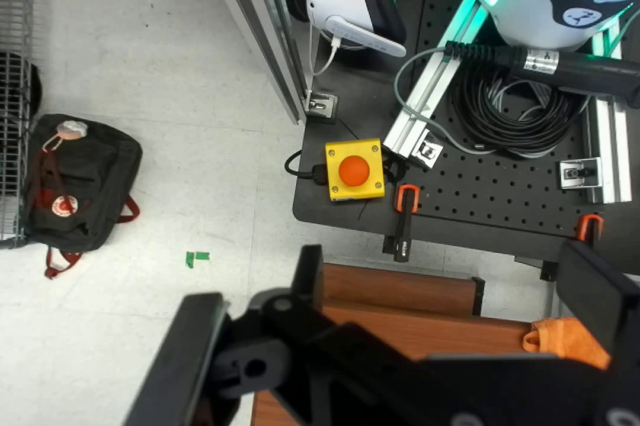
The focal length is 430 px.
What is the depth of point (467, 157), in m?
0.622
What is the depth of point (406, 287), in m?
0.918
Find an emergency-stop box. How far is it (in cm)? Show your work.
Location: (355, 169)
Opposite edges: (352, 141), (358, 198)
Apparent span = √((358 - 352)² + (198 - 141)²) = 57 px
Real span ≈ 7.7 cm
Depth = focal length × real span / apparent span = 430 × 7.7 / 57 = 58.1 cm
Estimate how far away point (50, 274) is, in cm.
136.9
